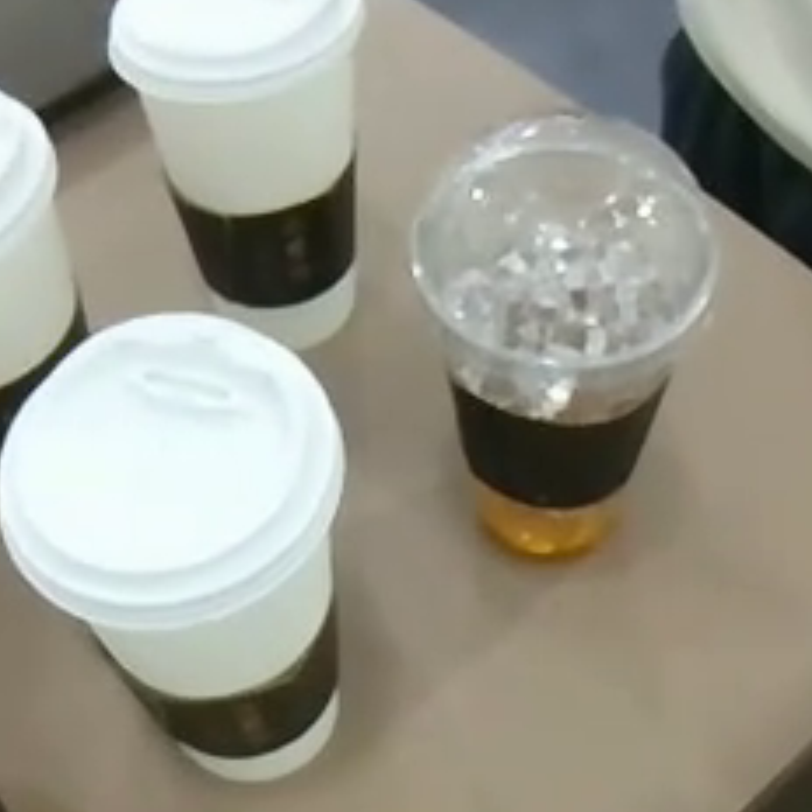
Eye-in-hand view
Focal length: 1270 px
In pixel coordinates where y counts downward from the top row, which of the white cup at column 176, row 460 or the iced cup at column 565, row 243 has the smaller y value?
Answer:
The iced cup
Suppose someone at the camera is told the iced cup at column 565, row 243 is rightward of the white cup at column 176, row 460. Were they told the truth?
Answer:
Yes
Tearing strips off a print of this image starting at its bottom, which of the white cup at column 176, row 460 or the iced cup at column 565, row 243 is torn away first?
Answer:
The white cup
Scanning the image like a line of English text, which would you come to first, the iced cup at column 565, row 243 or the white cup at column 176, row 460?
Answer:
The white cup
